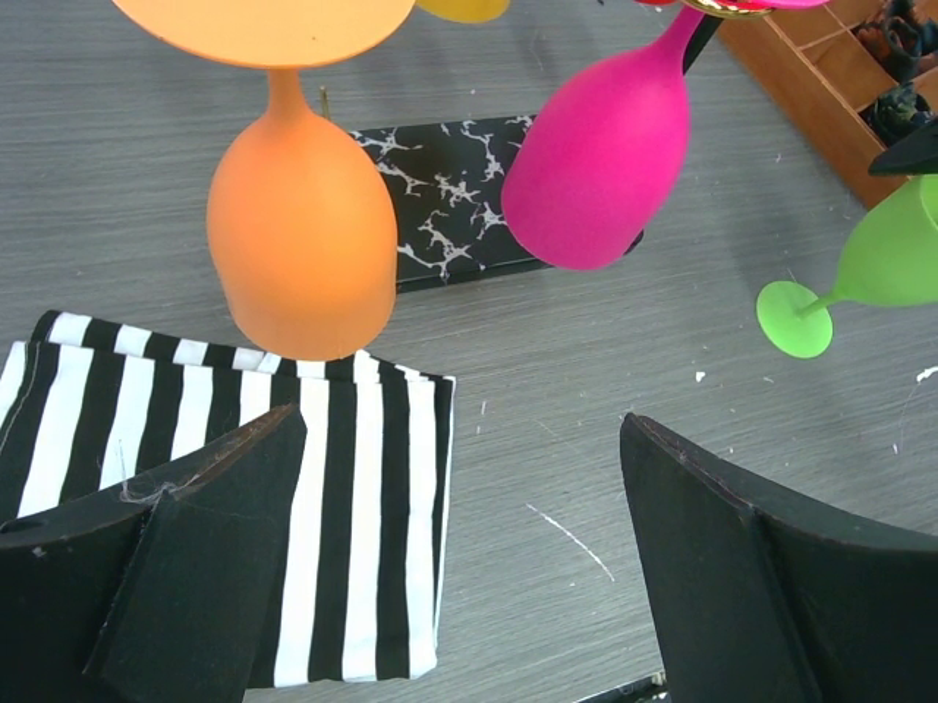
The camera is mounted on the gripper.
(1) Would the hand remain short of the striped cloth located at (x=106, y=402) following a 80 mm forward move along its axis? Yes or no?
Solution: yes
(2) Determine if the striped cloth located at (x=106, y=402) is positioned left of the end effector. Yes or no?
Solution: yes
